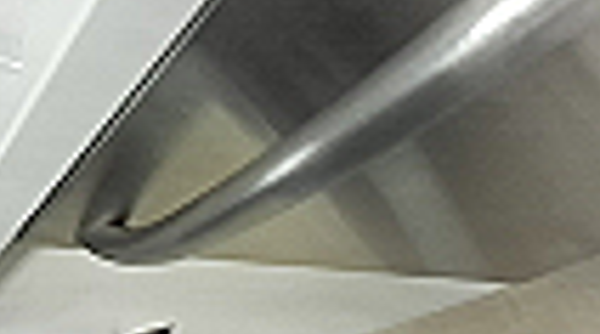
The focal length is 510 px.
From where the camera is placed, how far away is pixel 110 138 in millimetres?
254

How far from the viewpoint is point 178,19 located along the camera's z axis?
18.8 cm

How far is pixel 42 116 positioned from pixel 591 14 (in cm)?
20.8

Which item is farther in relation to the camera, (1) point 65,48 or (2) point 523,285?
(2) point 523,285

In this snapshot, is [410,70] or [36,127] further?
[36,127]

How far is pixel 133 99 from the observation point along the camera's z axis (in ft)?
0.749

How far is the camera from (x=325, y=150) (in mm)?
188

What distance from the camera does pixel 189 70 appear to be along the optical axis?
0.733 feet

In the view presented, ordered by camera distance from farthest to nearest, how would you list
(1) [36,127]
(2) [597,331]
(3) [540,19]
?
(2) [597,331] > (1) [36,127] > (3) [540,19]

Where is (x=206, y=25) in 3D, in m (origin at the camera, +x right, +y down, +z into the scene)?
(-0.037, -0.057, 0.200)

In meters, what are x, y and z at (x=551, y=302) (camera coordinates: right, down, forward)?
(0.397, 0.214, 0.871)

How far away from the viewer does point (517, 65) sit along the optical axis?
0.153 m

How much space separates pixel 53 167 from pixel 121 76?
0.274 ft

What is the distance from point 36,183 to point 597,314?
834mm

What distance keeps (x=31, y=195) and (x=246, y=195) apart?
5.71 inches

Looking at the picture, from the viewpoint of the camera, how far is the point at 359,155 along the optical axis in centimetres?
18.8

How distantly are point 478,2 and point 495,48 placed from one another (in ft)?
0.045

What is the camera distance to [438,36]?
153 millimetres

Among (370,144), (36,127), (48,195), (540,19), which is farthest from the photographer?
(48,195)

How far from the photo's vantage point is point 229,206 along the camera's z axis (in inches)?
8.93

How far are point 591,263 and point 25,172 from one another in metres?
0.854

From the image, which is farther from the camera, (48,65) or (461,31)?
(48,65)

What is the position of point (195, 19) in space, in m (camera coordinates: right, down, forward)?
(-0.041, -0.058, 0.194)
